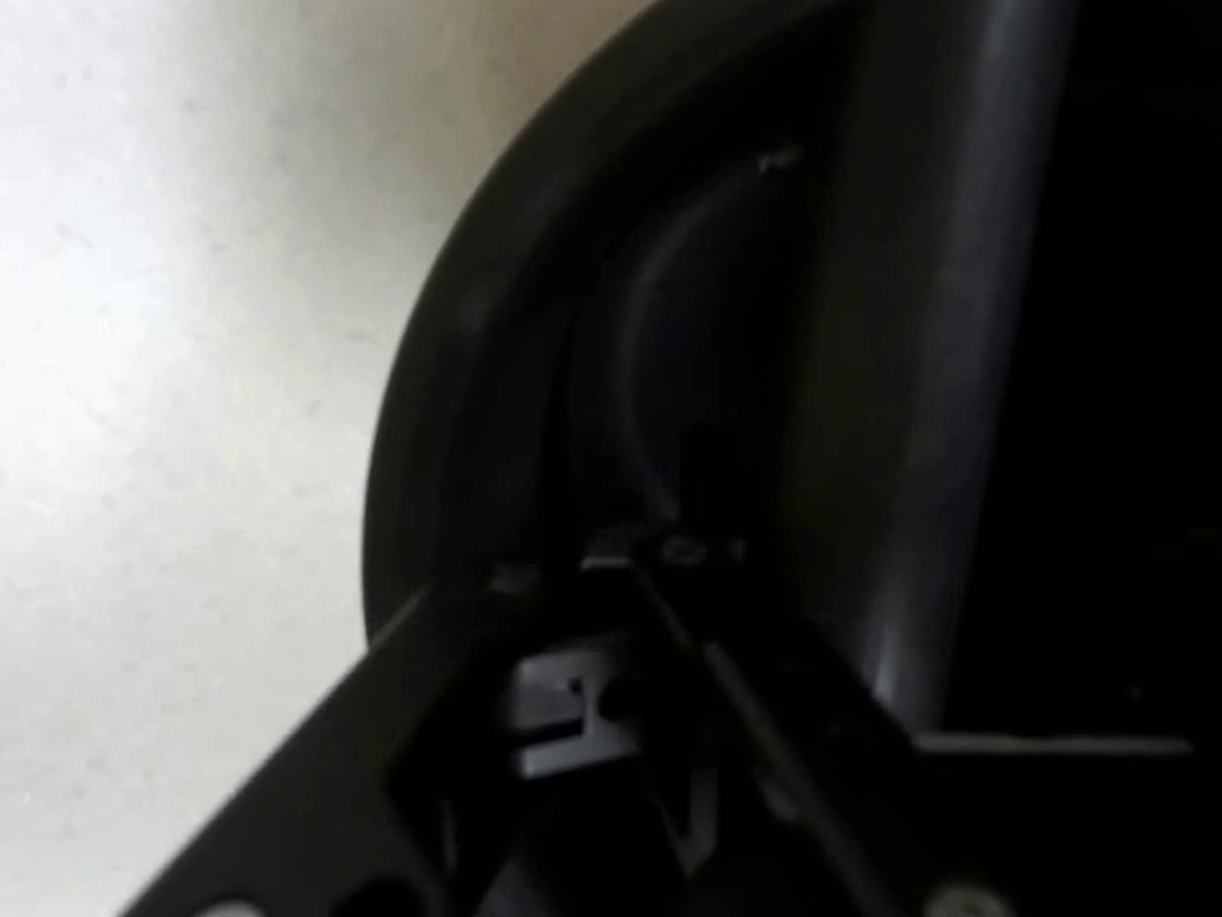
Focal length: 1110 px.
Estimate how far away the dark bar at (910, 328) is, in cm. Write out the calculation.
True size ≈ 2.3 cm
Edge pixels: (809, 309), (1009, 347)
Size in the image = √((1009 - 809)² + (347 - 309)²) = 204 px
Depth = focal length × true size / size in the image = 1110 × 2.3 / 204 = 12.5 cm
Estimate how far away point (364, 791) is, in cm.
8.7
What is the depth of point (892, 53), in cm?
11.7
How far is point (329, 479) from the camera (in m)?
0.27
